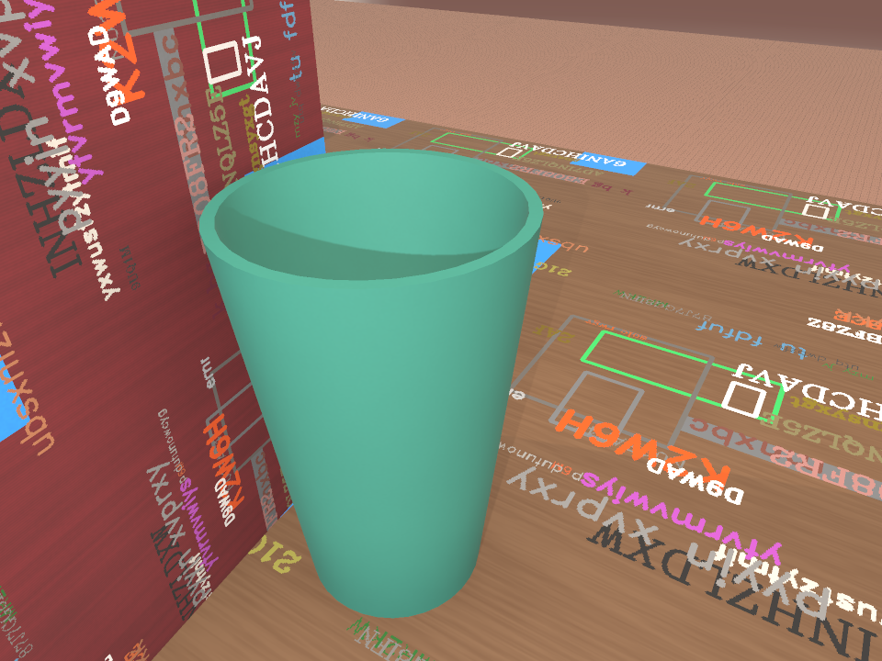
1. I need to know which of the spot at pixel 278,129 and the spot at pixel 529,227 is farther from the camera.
The farther one is the spot at pixel 278,129.
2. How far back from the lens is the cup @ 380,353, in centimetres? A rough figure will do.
The depth is 12 cm.
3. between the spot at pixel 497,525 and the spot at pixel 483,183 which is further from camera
Probably the spot at pixel 497,525.
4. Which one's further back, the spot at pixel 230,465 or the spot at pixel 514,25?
The more distant is the spot at pixel 514,25.
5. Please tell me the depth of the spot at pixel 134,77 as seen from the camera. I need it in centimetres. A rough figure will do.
13 cm from the camera.
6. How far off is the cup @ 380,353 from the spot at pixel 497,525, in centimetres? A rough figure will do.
Roughly 11 cm.
